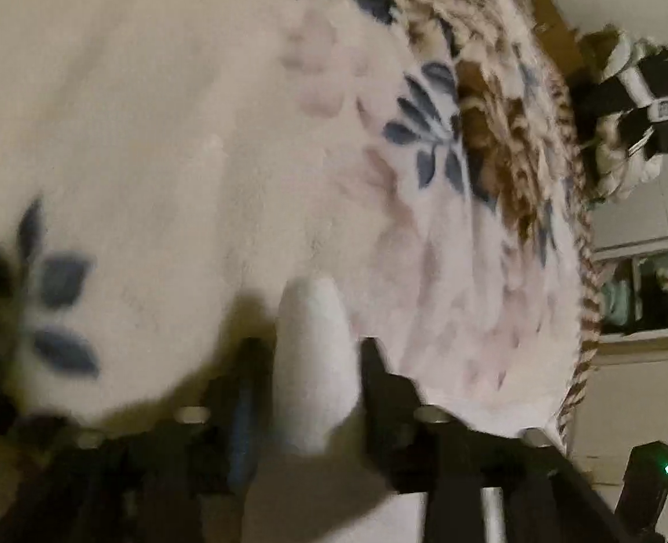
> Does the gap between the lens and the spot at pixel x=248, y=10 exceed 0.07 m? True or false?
true
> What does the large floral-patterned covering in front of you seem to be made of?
Soft, plush fabric
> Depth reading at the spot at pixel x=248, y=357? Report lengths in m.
0.102
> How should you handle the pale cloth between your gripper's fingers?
Grip it gently and lift slowly to avoid snagging.
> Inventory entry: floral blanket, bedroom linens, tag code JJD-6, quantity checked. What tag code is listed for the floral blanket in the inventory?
The floral blanket's tag code is listed as JJD-6.
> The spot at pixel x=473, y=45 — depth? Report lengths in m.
0.253
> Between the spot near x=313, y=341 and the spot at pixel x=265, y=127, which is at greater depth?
spot at pixel x=265, y=127
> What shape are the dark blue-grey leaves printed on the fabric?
They are oval, narrowing toward their ends.
